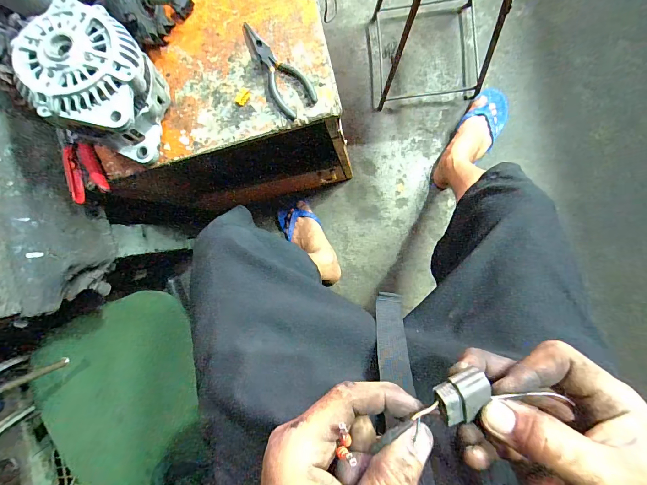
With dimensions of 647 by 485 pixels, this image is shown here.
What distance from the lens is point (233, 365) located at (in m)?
0.347

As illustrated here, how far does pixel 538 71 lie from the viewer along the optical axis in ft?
2.931

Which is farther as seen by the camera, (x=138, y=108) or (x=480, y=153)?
(x=480, y=153)

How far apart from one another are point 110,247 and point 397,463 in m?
0.593

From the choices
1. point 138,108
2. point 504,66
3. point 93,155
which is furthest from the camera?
point 504,66

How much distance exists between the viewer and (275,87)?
1.482 ft

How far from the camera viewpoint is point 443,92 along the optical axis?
89.7 centimetres

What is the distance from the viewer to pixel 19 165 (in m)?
0.462

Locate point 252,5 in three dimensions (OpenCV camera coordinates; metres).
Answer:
(-0.101, -0.339, 0.463)

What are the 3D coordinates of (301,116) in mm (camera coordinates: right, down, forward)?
(-30, -175, 452)

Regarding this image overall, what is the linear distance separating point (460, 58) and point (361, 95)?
0.283m

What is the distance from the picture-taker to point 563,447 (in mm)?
156

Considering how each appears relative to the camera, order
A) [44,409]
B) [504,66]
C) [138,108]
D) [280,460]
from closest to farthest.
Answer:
[280,460] < [138,108] < [44,409] < [504,66]

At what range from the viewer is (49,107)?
0.353 m

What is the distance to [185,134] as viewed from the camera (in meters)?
0.479

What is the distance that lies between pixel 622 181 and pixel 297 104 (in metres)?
1.004

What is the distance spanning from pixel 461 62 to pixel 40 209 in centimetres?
100.5

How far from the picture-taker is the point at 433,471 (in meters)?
0.264

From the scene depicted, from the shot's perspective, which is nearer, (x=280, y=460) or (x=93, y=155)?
(x=280, y=460)

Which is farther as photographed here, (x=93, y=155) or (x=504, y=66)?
(x=504, y=66)

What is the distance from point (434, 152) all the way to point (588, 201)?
491mm

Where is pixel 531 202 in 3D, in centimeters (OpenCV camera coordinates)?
(26.9, -5.1, 41.9)

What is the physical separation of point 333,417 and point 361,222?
78.1cm
